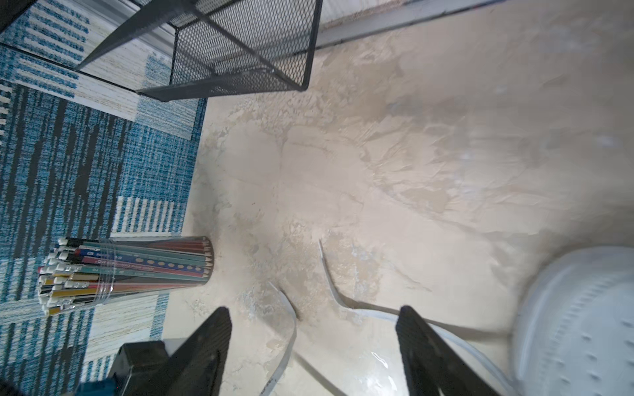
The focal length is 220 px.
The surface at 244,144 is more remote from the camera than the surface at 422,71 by 16.1 cm.
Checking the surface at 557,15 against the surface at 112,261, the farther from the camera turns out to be the surface at 112,261.
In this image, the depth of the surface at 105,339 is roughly 46.6 cm.
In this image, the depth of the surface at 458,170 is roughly 19.3 cm.
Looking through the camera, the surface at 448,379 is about 6.1 cm away.
